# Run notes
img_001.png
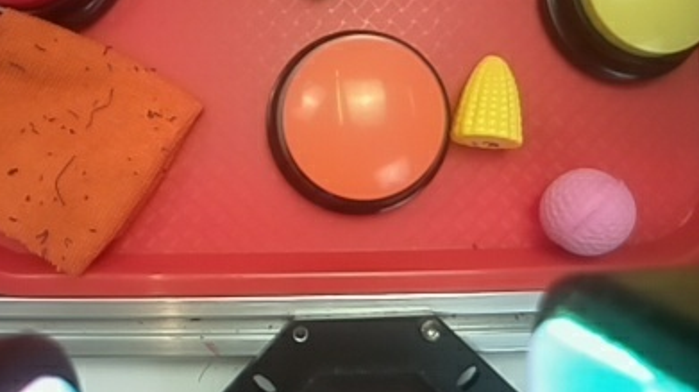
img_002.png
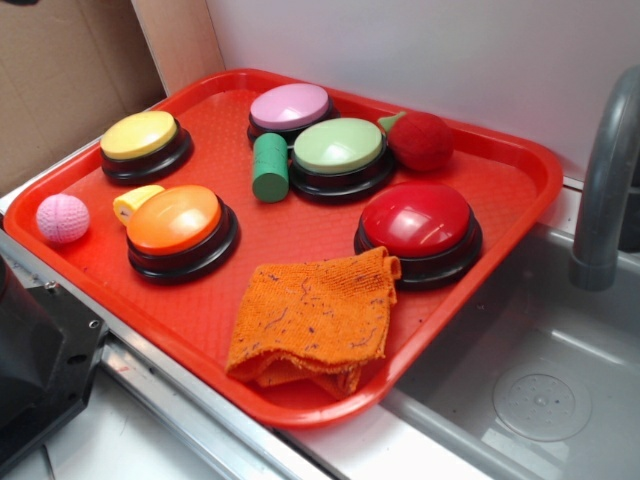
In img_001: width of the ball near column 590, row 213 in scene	43 mm.
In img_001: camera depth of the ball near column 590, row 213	260 mm.
